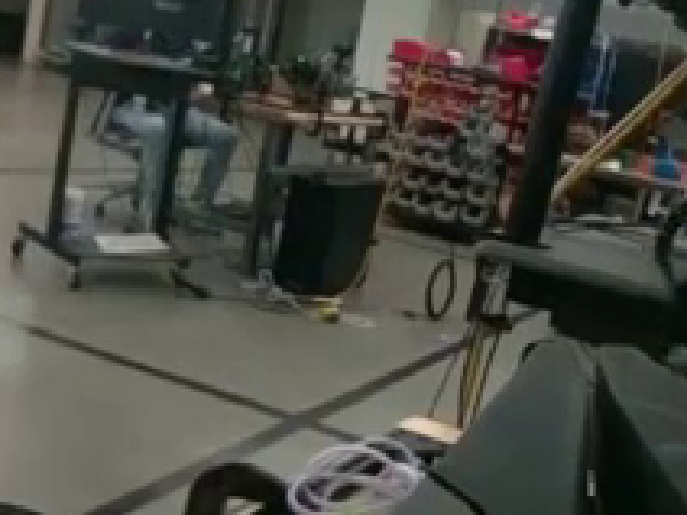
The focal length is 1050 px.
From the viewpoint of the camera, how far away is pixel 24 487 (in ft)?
7.595

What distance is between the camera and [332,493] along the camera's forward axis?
0.682m

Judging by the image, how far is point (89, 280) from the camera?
12.257 ft

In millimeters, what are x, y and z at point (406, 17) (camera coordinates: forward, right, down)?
(5123, 319, -1178)

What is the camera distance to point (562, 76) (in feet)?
3.647

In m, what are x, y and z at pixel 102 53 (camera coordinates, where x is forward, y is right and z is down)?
(3.819, -0.834, -0.722)

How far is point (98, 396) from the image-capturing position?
2.821m

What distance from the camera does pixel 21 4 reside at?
18.255 ft

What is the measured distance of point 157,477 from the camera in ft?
7.934

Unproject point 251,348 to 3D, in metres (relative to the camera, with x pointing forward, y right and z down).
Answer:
(3.315, -0.270, 0.275)

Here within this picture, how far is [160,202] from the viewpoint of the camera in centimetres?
395.4

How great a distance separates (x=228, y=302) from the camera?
3.708 metres
